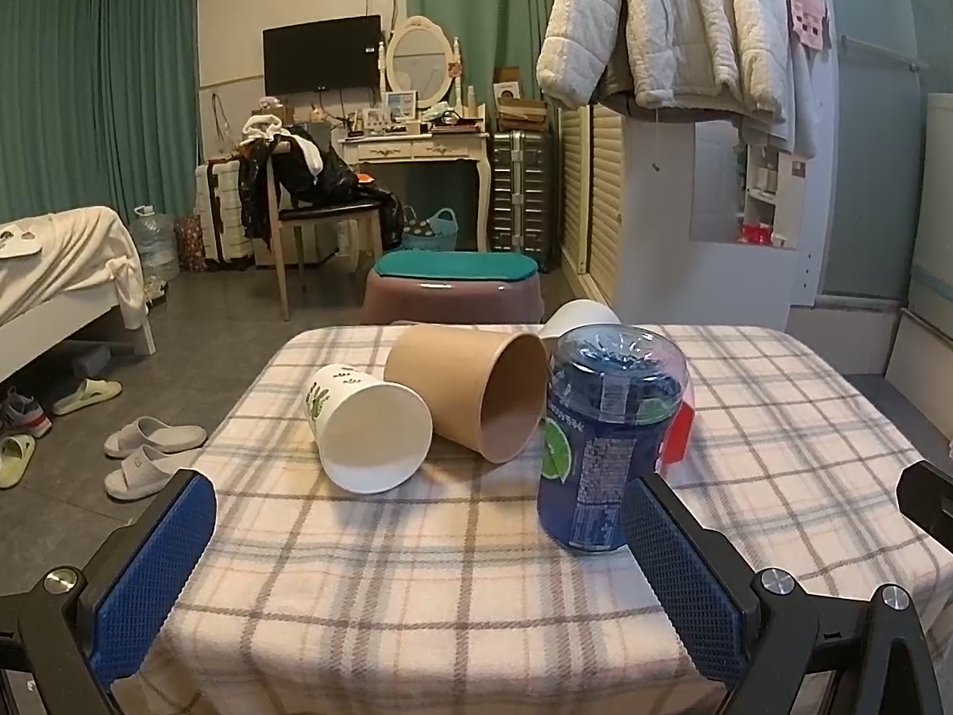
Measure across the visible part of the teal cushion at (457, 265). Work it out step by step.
Actual size: about 30.8 cm
Opposite edges: (377, 263), (537, 268)
Size in pixels = sqrt((537 - 377)^2 + (268 - 263)^2) = 160 px
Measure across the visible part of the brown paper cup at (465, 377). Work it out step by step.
Actual size: about 7.3 cm
Opposite edges: (460, 443), (470, 329)
Size in pixels = sqrt((470 - 460)^2 + (443 - 329)^2) = 114 px
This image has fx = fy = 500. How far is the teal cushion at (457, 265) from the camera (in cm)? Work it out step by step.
Depth = focal length * actual size / size in pixels = 500 * 30.8 / 160 = 96.2 cm
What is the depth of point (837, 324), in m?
1.237
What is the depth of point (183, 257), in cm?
285.3
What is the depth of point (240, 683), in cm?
19.7
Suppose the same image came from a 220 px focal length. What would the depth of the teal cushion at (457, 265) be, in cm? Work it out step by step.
Depth = focal length * actual size / size in pixels = 220 * 30.8 / 160 = 42.4 cm
